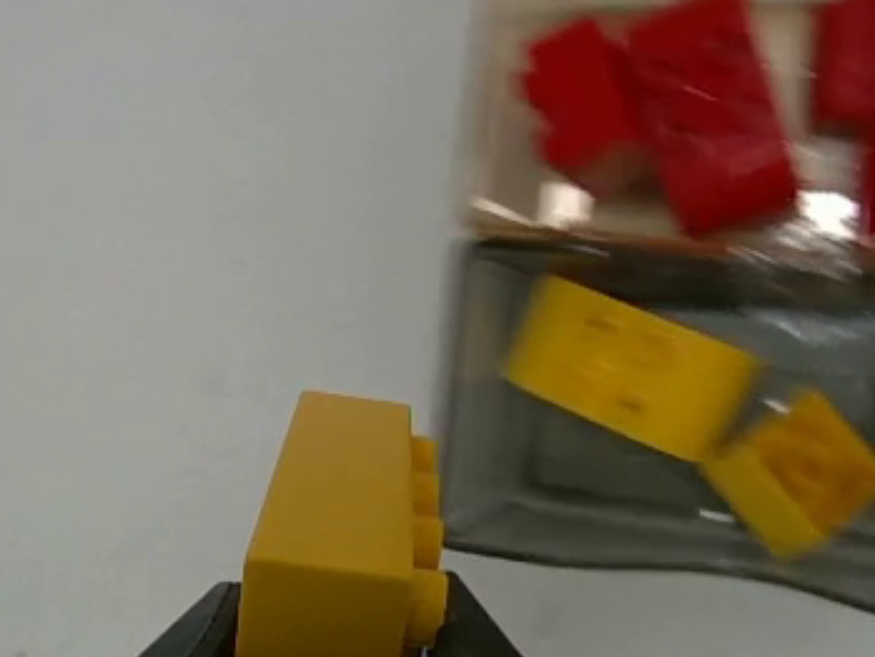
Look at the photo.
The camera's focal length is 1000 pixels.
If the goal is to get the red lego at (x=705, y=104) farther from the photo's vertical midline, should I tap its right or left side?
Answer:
left
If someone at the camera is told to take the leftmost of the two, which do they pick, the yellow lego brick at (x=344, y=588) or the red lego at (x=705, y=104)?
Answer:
the yellow lego brick
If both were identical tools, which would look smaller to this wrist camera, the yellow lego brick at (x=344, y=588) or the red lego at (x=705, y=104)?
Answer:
the red lego
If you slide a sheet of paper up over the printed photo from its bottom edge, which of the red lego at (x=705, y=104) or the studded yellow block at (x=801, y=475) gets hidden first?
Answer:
the studded yellow block
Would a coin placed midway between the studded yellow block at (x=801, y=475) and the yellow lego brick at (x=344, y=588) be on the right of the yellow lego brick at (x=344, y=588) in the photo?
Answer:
yes
